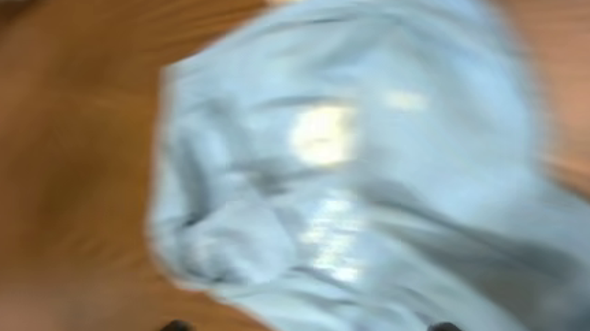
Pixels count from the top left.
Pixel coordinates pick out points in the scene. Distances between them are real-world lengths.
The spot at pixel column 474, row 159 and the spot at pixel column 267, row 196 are 16.7 centimetres apart.
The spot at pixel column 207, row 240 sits 40.7 centimetres from the camera.
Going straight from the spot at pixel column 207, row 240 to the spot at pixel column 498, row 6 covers 29.9 centimetres.
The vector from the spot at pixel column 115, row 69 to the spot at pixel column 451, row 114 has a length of 34.1 centimetres.
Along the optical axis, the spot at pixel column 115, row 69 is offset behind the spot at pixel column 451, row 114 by 16.5 centimetres.
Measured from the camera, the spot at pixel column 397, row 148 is 32.0 centimetres away.
